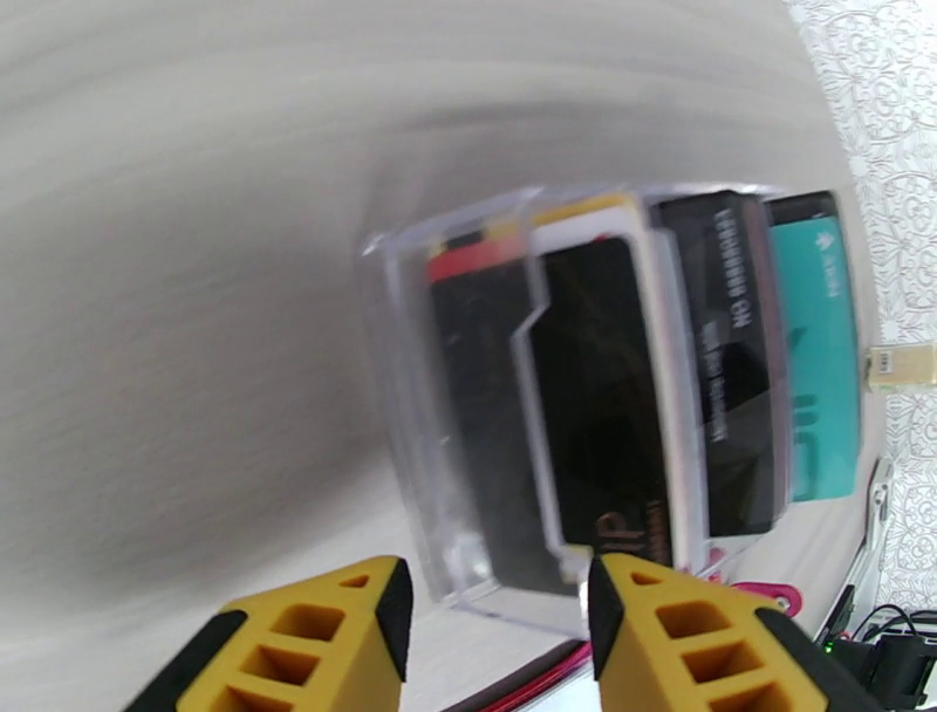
The axial distance from the jaws to the credit cards at (609,398) is 1.0 inches.
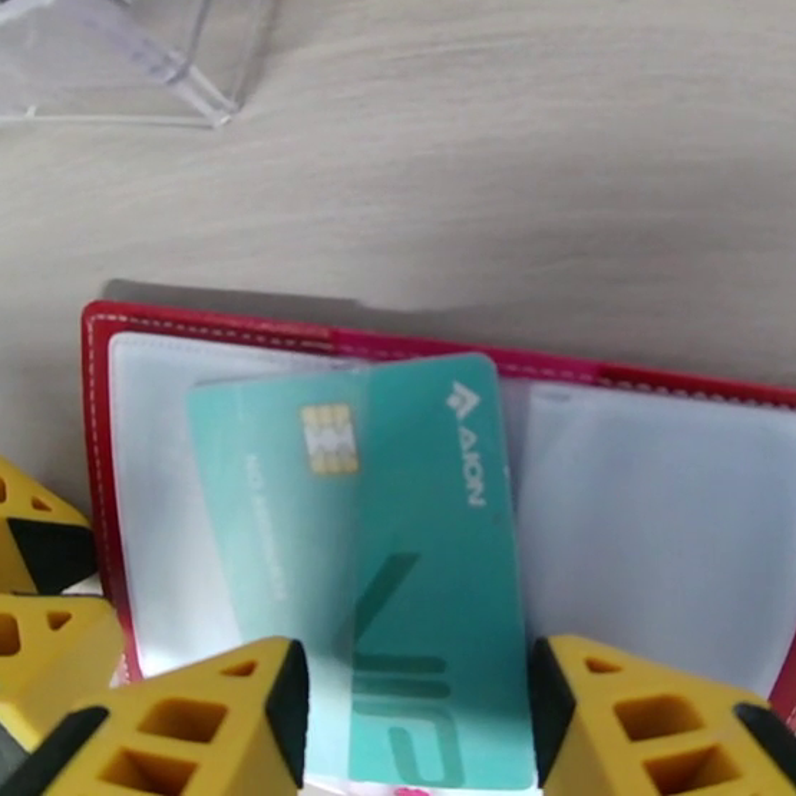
The axial distance from the jaws to the teal card at (433,542) is 0.3 inches.
